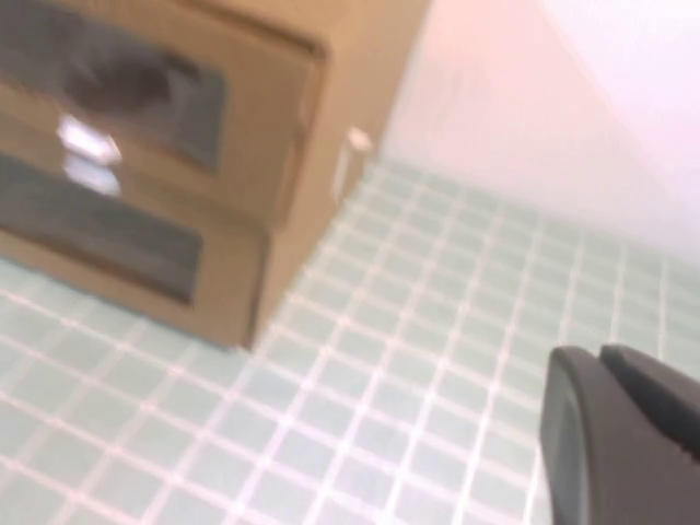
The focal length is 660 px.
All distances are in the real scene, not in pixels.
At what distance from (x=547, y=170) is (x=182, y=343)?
44.1cm

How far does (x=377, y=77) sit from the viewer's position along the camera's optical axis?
20.94 inches

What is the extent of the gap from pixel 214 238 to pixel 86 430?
0.161 metres

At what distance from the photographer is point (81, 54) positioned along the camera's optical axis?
0.397 meters

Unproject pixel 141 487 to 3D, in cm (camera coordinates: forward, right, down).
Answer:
(44.2, -13.3, 14.4)

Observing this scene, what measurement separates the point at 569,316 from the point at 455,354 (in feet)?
0.475

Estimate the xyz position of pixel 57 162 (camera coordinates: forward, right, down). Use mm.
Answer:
(462, -197, -75)

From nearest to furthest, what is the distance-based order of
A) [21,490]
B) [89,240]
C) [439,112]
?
[21,490]
[89,240]
[439,112]

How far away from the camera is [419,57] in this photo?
686mm

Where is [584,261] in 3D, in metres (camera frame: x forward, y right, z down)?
(0.726, 0.265, -0.009)

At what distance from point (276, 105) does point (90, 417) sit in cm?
26.3

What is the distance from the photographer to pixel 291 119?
0.369m

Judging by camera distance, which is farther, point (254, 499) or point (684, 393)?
point (254, 499)

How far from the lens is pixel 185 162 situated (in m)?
0.417

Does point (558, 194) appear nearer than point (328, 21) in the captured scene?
No

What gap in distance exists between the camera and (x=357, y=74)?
0.446m

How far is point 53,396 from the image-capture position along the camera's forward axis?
1.562ft

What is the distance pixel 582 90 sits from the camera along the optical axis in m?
0.658

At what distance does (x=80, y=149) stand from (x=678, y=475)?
44.4 cm

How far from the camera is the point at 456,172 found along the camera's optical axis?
2.524ft

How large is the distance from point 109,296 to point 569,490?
523 mm

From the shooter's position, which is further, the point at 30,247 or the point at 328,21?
the point at 30,247

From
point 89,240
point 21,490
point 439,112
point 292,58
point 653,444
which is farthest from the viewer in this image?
point 439,112
